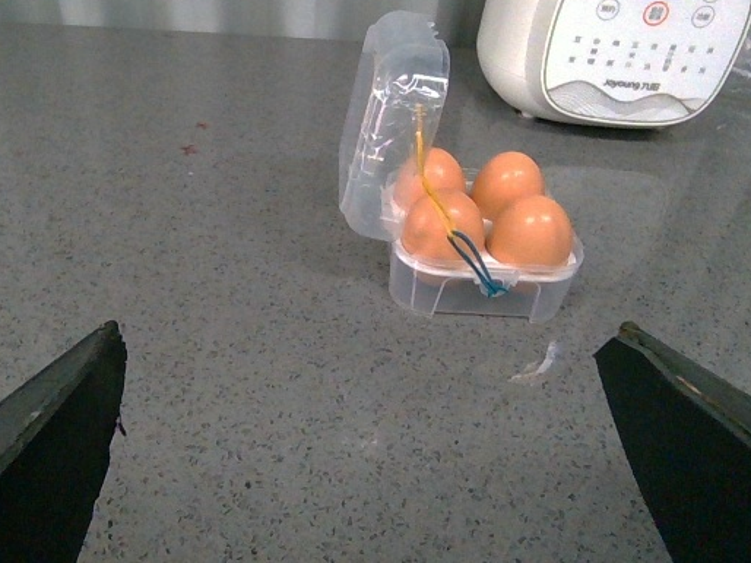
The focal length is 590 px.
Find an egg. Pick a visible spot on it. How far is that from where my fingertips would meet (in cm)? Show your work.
Where the fingertips would meet: pixel (361, 343), depth ≈ 10.2 cm
Egg: pixel (531, 234), depth ≈ 29.0 cm
Ahead = object depth - fingertip depth = 29.0 - 10.2 = 18.8 cm
Right of the fingertips ≈ 10.1 cm
Down from the fingertips ≈ -1.4 cm
Total distance = √(ahead² + right² + down²) = √(18.8² + 10.1² + (-1.4)²) = 21.4 cm
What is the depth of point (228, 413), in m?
0.251
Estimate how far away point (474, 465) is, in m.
0.236
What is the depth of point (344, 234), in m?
0.373
